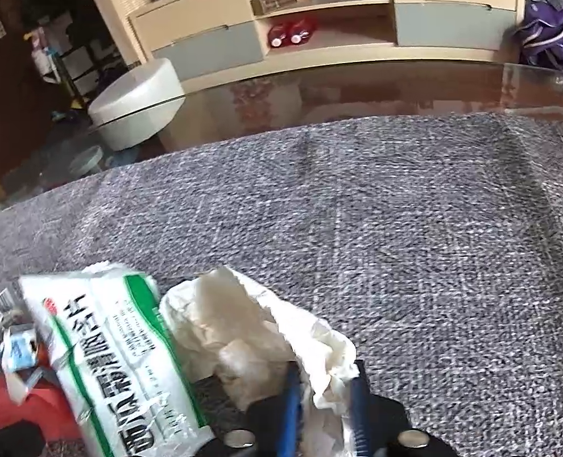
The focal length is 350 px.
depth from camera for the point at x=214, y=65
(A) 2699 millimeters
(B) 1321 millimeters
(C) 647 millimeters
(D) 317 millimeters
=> B
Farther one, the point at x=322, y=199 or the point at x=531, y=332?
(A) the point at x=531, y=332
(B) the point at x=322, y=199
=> B
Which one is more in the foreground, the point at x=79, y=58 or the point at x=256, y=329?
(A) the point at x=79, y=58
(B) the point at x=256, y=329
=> B
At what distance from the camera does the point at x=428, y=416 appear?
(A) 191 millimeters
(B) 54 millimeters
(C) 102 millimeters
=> C
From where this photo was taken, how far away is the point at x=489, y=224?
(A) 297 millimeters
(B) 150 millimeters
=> B
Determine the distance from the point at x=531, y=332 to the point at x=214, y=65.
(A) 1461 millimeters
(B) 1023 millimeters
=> A
